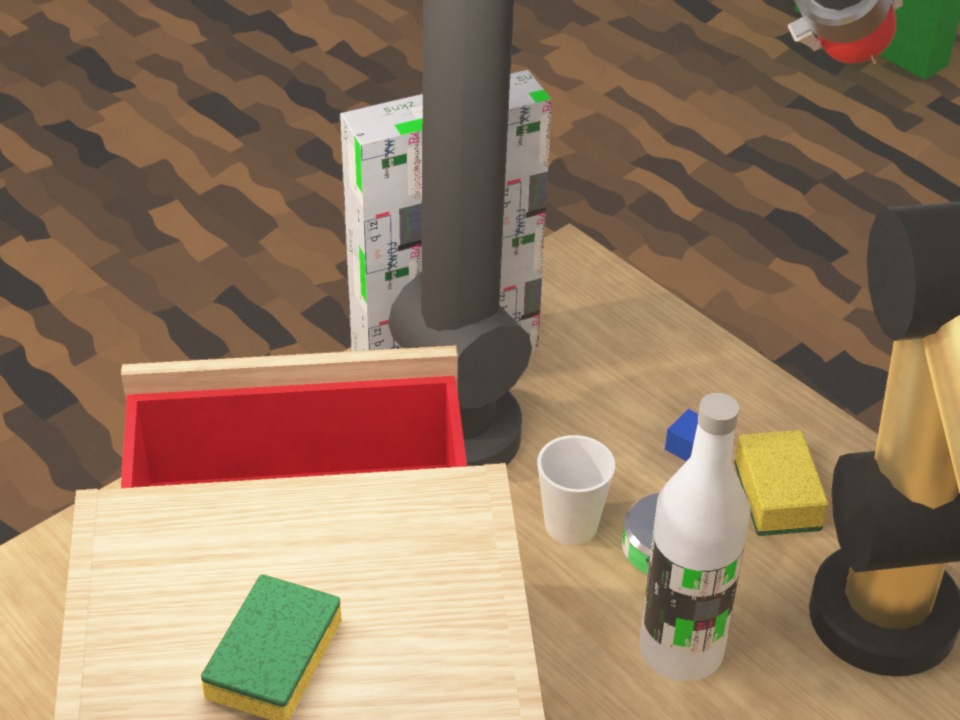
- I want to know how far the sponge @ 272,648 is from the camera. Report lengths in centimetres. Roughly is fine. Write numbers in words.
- One hundred twelve centimetres.
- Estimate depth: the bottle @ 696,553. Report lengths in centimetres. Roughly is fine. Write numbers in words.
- One hundred thirty-eight centimetres.
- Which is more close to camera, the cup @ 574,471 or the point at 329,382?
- The point at 329,382.
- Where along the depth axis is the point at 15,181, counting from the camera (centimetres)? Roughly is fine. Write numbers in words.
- Three hundred twenty-six centimetres.
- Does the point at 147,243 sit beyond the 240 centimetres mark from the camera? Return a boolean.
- True
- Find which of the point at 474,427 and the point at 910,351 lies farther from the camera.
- The point at 474,427.
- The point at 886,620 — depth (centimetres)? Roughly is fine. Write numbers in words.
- One hundred forty-nine centimetres.
